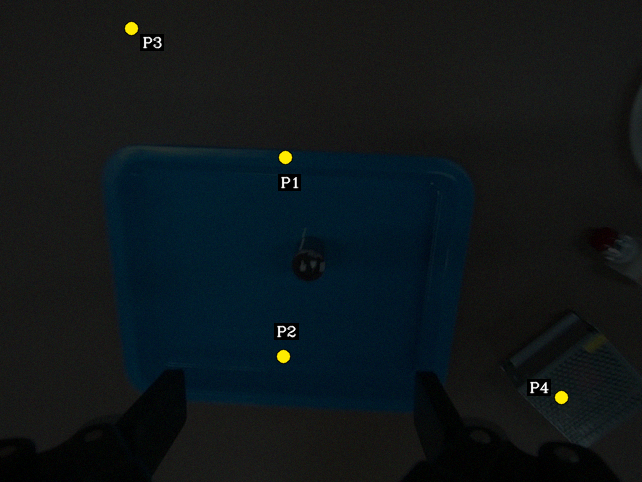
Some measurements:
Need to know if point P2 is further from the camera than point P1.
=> Yep.
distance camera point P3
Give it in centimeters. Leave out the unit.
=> 33.6
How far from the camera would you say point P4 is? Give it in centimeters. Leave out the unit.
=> 39.5
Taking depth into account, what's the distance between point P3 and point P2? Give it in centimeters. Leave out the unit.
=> 34.6
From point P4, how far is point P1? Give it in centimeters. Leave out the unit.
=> 36.5
